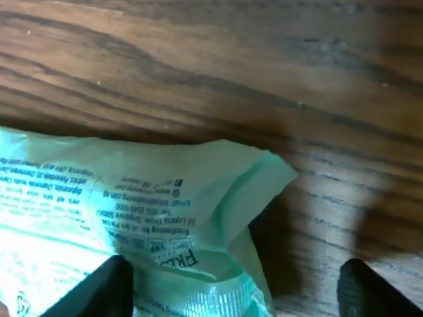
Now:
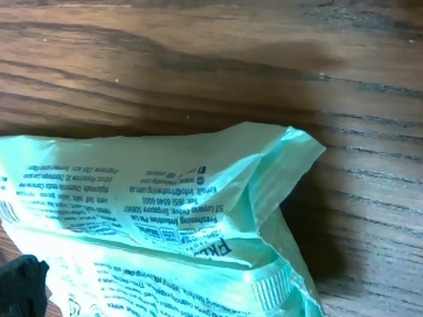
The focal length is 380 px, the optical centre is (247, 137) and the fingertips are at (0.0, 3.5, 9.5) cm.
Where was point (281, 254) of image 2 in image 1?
[246, 270]
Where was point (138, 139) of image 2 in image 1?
[115, 143]
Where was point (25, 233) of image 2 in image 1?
out of view
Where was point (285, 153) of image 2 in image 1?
[259, 175]
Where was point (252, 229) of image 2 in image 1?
[221, 245]
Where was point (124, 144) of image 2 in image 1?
[100, 147]
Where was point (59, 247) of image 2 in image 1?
[16, 243]
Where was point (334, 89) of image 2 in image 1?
[310, 118]
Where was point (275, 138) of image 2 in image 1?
[251, 159]
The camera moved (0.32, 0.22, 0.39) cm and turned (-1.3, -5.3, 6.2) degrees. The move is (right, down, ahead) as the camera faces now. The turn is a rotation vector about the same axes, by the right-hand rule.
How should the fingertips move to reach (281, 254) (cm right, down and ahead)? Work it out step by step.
In image 1: (246, 270)
Lens distortion: small
With the camera's turn undone = (246, 270) rotated by (1.3, 5.3, -6.2) degrees = (295, 259)
Disparity in x = 295 - 281 = 14 px
Pixels from centre = 295 - 247 = 48 px
Depth = (focal length * move right - pixels from centre * move ahead) / disparity = (380 * 0.32 - 48 * 0.39) / 14 = (121.6 - 18.72) / 14 = 102.88 / 14 = 7.3 cm
Right of the camera = (x - centre x) * depth / focal length = (281 - 247) * 7.3 / 380 = 0.7 cm
Down from the camera = (y - centre y) * depth / focal length = (254 - 137) * 7.3 / 380 = 2.2 cm
Offset = (right, down, depth) - fingertips = (0.7, 2.2, 7.3) - (0.0, 3.5, 9.5) = (0.7, -1.3, -2.2) cm
Is that point where the fingertips would close? no
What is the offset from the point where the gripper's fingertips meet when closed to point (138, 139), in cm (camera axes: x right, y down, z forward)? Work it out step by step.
In image 1: (115, 143)
Lens distortion: small
With the camera's turn undone = (115, 143) rotated by (1.3, 5.3, -6.2) degrees = (154, 146)
Disparity in x = 154 - 138 = 16 px
Pixels from centre = 154 - 247 = -93 px
Depth = (focal length * move right - pixels from centre * move ahead) / disparity = (380 * 0.32 - (-93) * 0.39) / 16 = (121.6 - (-36.27)) / 16 = 157.87 / 16 = 9.9 cm
Right of the camera = (x - centre x) * depth / focal length = (138 - 247) * 9.9 / 380 = -2.8 cm
Down from the camera = (y - centre y) * depth / focal length = (139 - 137) * 9.9 / 380 = 0.1 cm
Offset = (right, down, depth) - fingertips = (-2.8, 0.1, 9.9) - (0.0, 3.5, 9.5) = (-2.8, -3.4, 0.4) cm
Is that point where the fingertips would close? no
